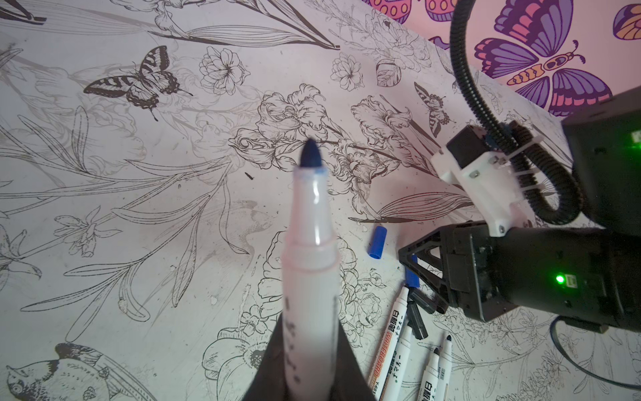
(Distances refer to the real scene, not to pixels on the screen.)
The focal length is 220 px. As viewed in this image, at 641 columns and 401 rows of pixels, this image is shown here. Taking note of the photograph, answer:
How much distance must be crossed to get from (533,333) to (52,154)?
1.913ft

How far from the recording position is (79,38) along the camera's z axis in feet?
0.744

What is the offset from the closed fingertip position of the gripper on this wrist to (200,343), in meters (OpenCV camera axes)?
(-0.090, 0.065, 0.095)

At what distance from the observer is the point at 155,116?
230mm

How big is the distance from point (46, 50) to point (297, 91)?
0.249 m

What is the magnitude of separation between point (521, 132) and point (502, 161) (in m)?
0.023

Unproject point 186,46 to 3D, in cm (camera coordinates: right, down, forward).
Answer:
(-14.1, -16.3, 26.3)

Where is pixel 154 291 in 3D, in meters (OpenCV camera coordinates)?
(-0.129, 0.075, 0.189)

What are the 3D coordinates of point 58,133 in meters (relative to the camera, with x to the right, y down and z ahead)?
(-0.221, -0.052, 0.199)

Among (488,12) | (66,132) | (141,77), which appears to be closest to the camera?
(66,132)

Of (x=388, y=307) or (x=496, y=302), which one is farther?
(x=388, y=307)

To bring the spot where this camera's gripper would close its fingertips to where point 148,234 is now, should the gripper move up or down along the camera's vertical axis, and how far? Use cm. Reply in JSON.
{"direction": "up", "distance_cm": 1.9}

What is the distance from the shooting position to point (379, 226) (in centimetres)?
27.7

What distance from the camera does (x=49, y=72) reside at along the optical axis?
0.210 m

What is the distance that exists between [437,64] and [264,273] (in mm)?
459

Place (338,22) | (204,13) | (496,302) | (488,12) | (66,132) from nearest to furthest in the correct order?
1. (496,302)
2. (66,132)
3. (204,13)
4. (338,22)
5. (488,12)

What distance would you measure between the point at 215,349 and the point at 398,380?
178 mm

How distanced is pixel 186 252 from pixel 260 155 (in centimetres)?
11.7

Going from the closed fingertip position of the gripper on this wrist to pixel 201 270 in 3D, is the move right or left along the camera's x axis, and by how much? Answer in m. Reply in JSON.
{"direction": "left", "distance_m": 0.096}

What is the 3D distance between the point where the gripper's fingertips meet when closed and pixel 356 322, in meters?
0.168

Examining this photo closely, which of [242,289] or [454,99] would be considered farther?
[454,99]

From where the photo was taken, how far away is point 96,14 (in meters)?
0.239

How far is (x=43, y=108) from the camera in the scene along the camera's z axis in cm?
20.0

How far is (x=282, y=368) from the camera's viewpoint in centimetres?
6.6

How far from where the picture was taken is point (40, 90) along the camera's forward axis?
0.204 m

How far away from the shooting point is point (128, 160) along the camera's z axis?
21.0cm
